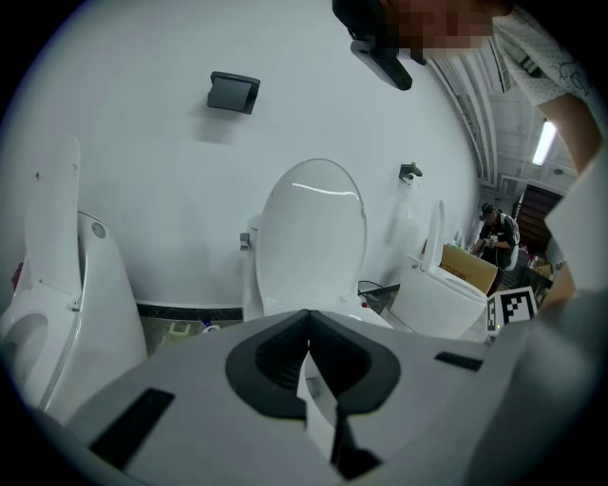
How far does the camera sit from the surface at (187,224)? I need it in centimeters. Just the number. 48.3
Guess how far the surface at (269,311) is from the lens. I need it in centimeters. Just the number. 31.7
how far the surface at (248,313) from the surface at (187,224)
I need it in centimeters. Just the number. 44.1
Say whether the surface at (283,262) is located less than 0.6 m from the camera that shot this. yes
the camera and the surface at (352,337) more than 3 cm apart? yes
